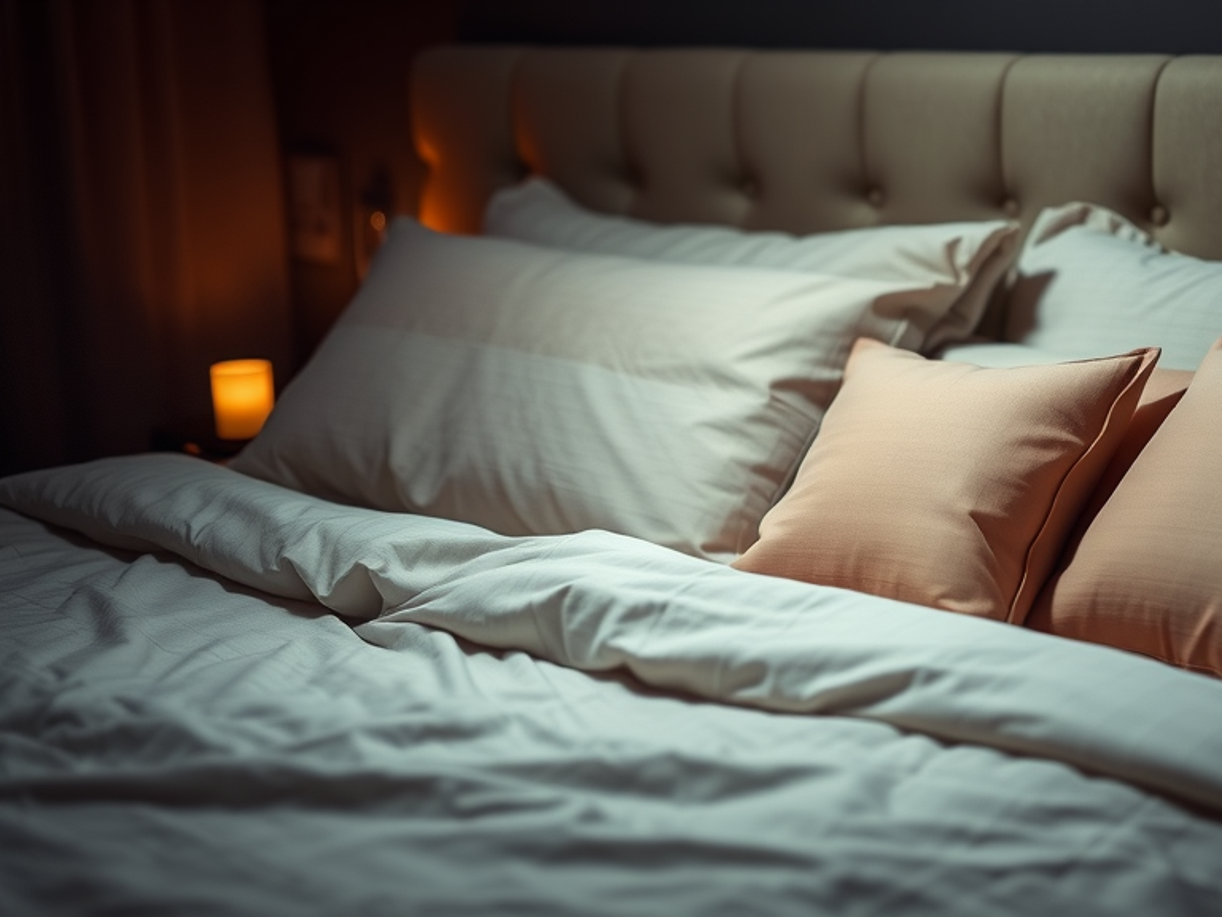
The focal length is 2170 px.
[INFO] the large white pillow at (586, 384) depth from viewpoint: 7.3 ft
[INFO] physical length of the large white pillow at (586, 384): 2.5 ft
